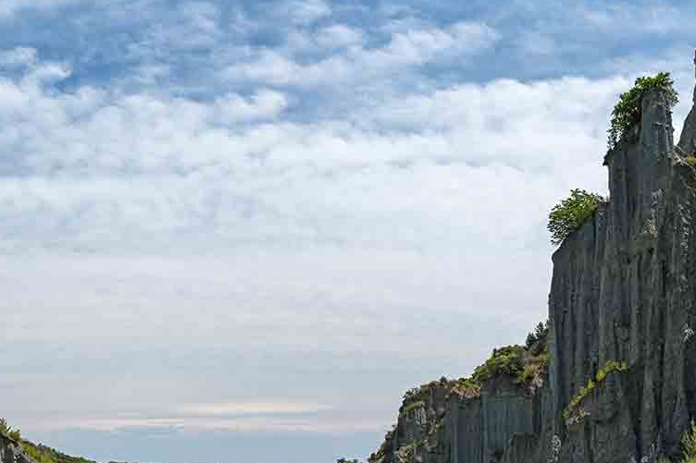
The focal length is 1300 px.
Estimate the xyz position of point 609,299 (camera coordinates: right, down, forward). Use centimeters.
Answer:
(1065, 283, 5428)

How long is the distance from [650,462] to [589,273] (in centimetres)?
1878

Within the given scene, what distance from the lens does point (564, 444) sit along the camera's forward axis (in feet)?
167

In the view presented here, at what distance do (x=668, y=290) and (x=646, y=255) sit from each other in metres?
3.47

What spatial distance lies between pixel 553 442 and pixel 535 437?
12.0m

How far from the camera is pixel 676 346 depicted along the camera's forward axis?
44989mm

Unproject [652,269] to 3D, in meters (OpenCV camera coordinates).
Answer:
(11.01, 1.41, 48.45)

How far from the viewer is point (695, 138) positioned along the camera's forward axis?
5357 cm

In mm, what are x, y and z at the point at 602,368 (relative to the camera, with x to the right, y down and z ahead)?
(10155, 5496, 52868)

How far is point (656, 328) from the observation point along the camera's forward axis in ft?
153

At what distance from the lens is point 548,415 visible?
66221mm

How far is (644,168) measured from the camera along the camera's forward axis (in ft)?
178

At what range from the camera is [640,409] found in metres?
47.2

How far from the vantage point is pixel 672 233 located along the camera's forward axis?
155 ft

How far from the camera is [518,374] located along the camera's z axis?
264 ft

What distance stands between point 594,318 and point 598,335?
193 cm

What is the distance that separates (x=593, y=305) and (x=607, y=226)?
4250 mm

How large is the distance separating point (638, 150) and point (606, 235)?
423cm
